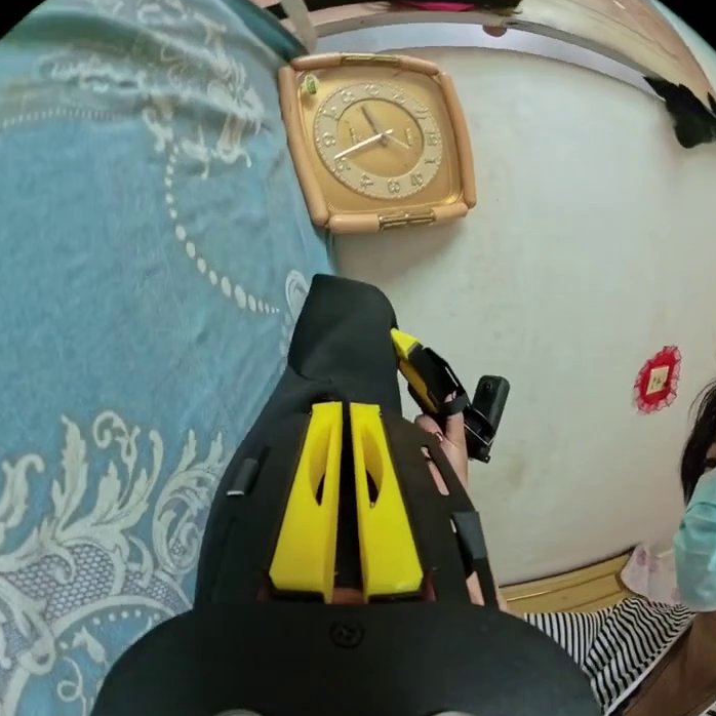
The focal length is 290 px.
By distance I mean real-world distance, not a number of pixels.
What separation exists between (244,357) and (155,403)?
12.9 cm

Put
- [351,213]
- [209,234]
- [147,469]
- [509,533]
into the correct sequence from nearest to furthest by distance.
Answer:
1. [147,469]
2. [209,234]
3. [351,213]
4. [509,533]

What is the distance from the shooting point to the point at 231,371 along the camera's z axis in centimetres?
25.8

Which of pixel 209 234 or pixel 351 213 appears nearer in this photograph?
pixel 209 234

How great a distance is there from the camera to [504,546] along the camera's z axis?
146.4 cm

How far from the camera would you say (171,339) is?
18.8cm

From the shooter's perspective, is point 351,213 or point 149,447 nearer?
point 149,447

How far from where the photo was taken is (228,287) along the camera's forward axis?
274mm

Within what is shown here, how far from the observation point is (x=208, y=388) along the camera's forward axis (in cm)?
22.1

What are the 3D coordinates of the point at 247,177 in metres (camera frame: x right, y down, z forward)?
(-0.144, -0.252, 0.343)

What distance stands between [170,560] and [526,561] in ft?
7.89

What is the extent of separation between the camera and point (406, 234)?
0.81 m

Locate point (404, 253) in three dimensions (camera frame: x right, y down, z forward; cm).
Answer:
(13.8, -31.3, 83.9)

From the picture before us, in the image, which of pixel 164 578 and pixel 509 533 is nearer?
pixel 164 578

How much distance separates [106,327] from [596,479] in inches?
75.44

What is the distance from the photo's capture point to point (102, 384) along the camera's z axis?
123 millimetres

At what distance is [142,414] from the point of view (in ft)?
0.49

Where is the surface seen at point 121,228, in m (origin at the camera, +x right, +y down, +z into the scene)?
(-0.154, -0.097, 0.147)

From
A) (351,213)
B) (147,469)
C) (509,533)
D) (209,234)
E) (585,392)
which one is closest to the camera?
(147,469)

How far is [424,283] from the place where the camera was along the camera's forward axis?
87.4 cm

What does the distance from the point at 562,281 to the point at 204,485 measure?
1086 mm

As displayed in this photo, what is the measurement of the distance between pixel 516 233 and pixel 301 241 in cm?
65.8

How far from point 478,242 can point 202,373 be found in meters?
0.85
